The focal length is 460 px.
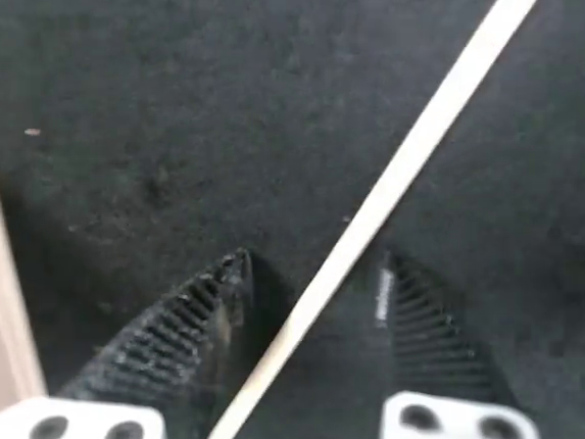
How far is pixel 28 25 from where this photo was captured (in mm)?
111

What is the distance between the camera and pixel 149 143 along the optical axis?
11.7 cm

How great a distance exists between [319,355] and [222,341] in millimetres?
35

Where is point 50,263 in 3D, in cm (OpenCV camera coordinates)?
(-6.9, 1.3, 13.2)

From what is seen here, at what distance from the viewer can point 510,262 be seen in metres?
0.115

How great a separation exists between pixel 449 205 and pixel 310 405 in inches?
2.78

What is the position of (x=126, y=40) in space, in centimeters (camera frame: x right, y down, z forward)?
(-4.0, -4.3, 10.9)

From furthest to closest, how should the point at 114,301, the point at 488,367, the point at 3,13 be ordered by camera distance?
the point at 114,301, the point at 3,13, the point at 488,367

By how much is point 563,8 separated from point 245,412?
5.17 inches

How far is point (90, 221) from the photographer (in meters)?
0.126

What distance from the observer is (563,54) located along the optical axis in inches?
3.84

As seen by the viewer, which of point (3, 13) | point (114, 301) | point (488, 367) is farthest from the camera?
point (114, 301)

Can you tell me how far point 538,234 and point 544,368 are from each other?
36mm

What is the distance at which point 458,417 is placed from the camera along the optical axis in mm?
77

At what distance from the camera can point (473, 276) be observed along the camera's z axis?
118mm

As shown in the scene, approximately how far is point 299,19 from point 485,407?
0.085 m

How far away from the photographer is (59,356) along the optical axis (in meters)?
0.141

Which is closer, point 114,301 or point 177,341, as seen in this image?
point 177,341

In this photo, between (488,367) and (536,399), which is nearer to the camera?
(488,367)

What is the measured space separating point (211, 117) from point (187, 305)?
0.046 m

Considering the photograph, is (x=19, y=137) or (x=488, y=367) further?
(x=19, y=137)

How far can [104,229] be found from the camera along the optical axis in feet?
0.415

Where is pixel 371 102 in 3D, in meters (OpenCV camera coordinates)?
(0.019, -0.028, 0.110)
